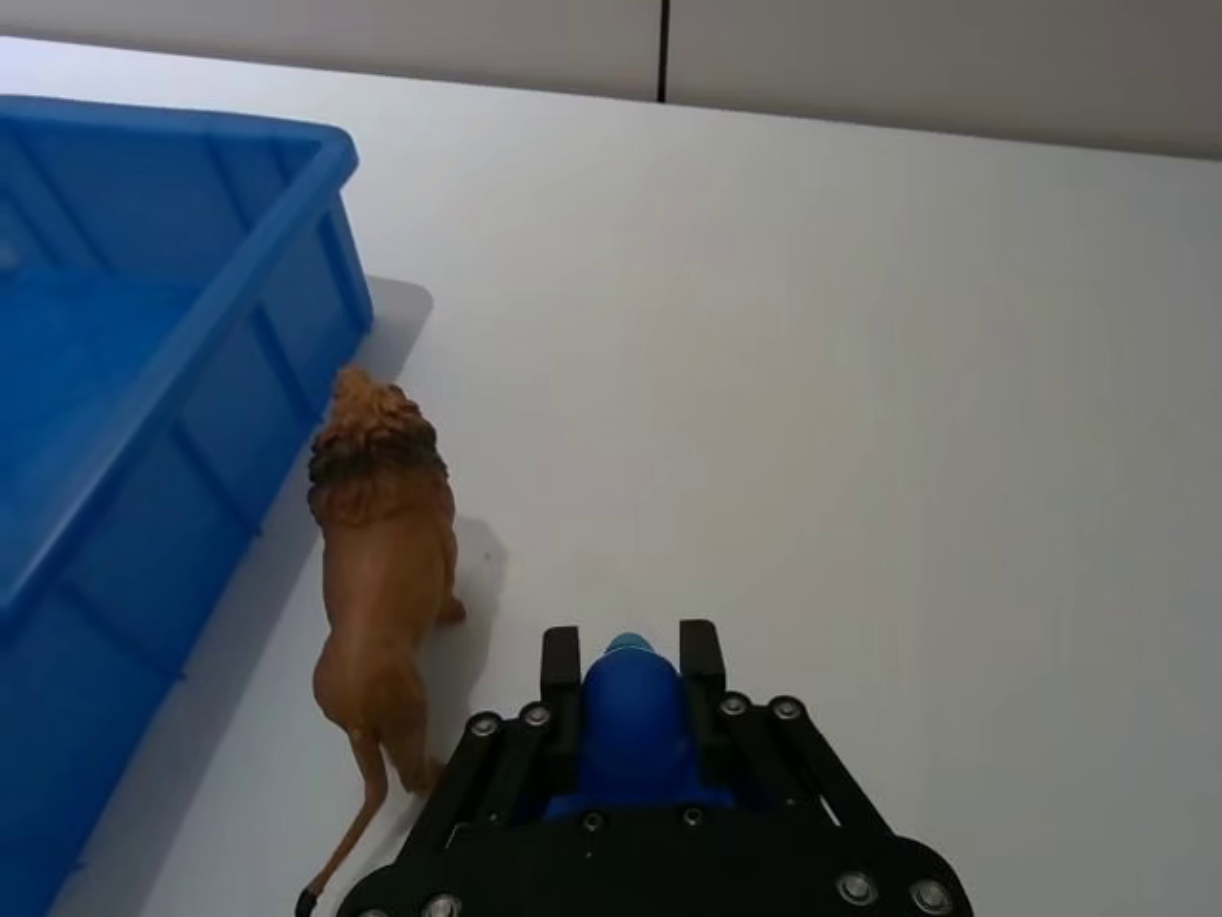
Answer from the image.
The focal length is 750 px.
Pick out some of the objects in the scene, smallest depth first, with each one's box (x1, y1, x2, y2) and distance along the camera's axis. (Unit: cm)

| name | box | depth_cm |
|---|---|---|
| brown lion figurine | [296, 367, 466, 917] | 17.4 |
| blue plastic bin | [0, 97, 372, 917] | 30.0 |

